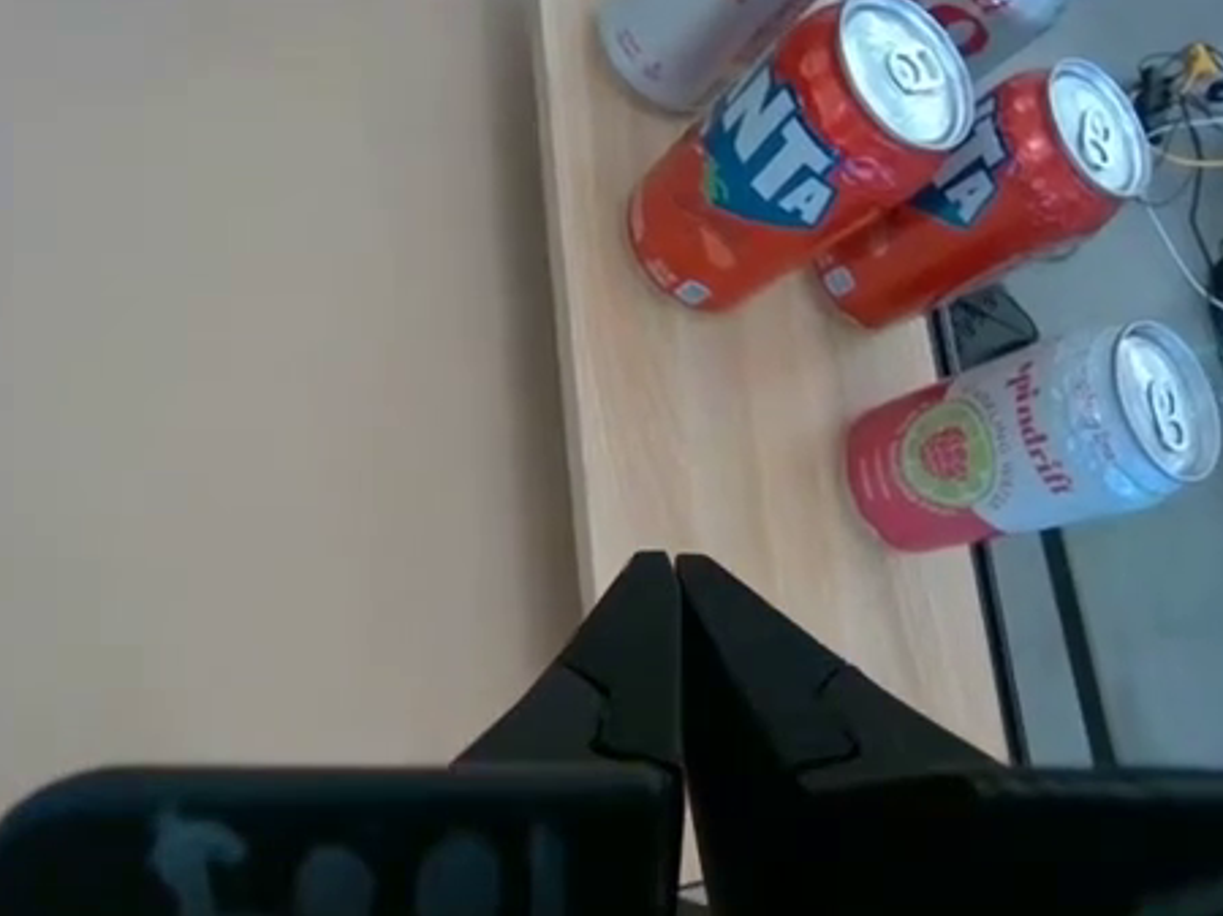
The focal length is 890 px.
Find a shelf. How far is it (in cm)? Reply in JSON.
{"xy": [716, 466], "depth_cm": 35.1}
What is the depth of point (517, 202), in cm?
39.3
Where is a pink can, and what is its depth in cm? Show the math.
Position in the image: (1028, 438)
Opposite edges: (1011, 353), (1053, 525)
Size in the image = √((1053 − 1011)² + (525 − 353)²) = 177 px
Physical size ≈ 6.1 cm
Depth = focal length × physical size / size in the image = 890 × 6.1 / 177 = 30.7 cm
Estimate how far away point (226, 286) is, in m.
0.324
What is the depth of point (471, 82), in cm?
39.8
